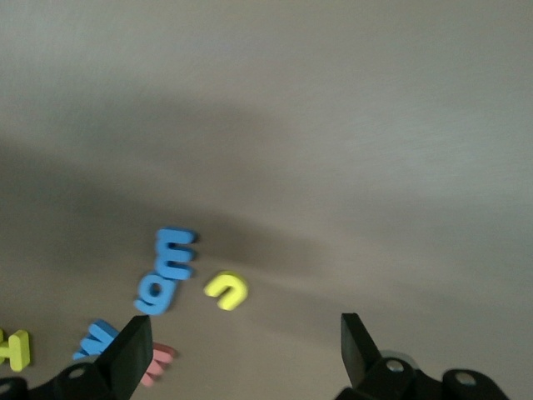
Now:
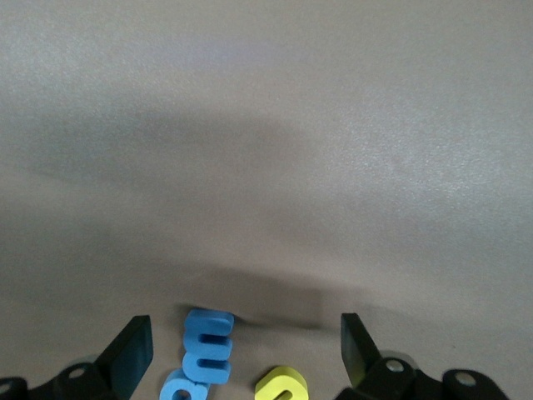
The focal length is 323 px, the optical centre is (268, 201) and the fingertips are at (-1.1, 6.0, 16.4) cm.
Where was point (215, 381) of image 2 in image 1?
[179, 277]
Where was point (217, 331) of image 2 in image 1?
[182, 241]
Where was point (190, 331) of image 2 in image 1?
[161, 239]
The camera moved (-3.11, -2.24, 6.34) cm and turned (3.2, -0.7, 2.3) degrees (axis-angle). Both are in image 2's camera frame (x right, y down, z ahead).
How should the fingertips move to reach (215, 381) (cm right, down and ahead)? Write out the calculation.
In image 1: (179, 277)
Lens distortion: small
Corrected for the turn = (179, 277) rotated by (-3.2, 0.7, -2.3) degrees = (185, 300)
Shift in y = 300 - 381 = -81 px
Pixels from centre = 300 - 201 = 99 px
Depth = (focal length · move down - pixels from centre · move ahead) / shift = (323 · (-2.24) - 99 · 6.34) / (-81) = (-723.52 - 627.66) / (-81) = -1351.18 / (-81) = 16.7 cm
Right of the camera = (x - centre x) · depth / focal length = (215 - 268) · 16.7 / 323 = -2.7 cm
Down from the camera = (y - centre y) · depth / focal length = (381 - 201) · 16.7 / 323 = 9.3 cm
From the fingertips = (right, down, depth) - fingertips = (-2.7, 9.3, 16.7) - (-1.1, 6.0, 16.4) = (-1.6, 3.3, 0.3) cm
Would closing now pinch that exact spot? no
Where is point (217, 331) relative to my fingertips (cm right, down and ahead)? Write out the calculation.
In image 1: (182, 241)
Lens distortion: small
Corrected for the turn = (182, 241) rotated by (-3.2, 0.7, -2.3) degrees = (188, 263)
Shift in y = 263 - 331 = -68 px
Pixels from centre = 263 - 201 = 62 px
Depth = (focal length · move down - pixels from centre · move ahead) / shift = (323 · (-2.24) - 62 · 6.34) / (-68) = (-723.52 - 393.08) / (-68) = -1116.6 / (-68) = 16.4 cm
Right of the camera = (x - centre x) · depth / focal length = (217 - 268) · 16.4 / 323 = -2.6 cm
Down from the camera = (y - centre y) · depth / focal length = (331 - 201) · 16.4 / 323 = 6.6 cm
From the fingertips = (right, down, depth) - fingertips = (-2.6, 6.6, 16.4) - (-1.1, 6.0, 16.4) = (-1.5, 0.6, 0.0) cm
Would closing now pinch that exact spot? yes
